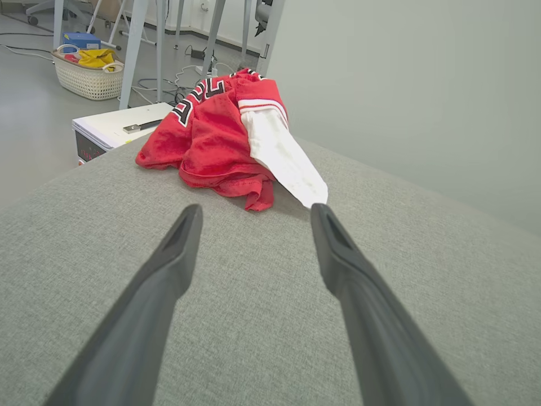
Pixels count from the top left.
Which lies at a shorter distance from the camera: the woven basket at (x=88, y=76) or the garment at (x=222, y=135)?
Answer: garment
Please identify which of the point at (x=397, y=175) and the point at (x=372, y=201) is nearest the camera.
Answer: point at (x=372, y=201)
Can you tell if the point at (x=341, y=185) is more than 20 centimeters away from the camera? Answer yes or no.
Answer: yes
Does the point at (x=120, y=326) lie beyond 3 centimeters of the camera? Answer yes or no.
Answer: yes
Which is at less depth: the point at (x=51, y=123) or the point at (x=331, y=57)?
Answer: point at (x=331, y=57)
